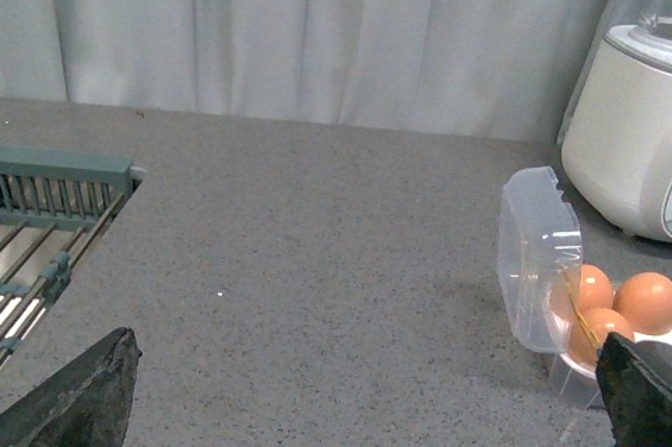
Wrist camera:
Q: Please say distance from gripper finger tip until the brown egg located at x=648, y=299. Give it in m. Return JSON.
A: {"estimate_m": 0.357}
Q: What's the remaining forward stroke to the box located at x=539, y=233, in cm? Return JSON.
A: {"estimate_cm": 19.5}
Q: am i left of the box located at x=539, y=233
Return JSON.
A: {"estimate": true}
